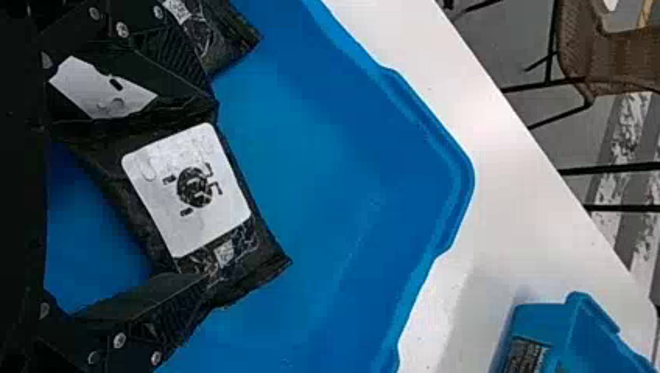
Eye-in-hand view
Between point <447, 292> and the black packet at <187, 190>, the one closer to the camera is the black packet at <187, 190>.
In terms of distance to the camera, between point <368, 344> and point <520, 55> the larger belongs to point <520, 55>.
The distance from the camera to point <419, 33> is 367 mm.
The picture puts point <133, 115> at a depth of 187 mm.
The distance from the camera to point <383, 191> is 318 mm.
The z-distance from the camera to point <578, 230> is 524 mm.
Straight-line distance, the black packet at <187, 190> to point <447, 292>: 293 mm.
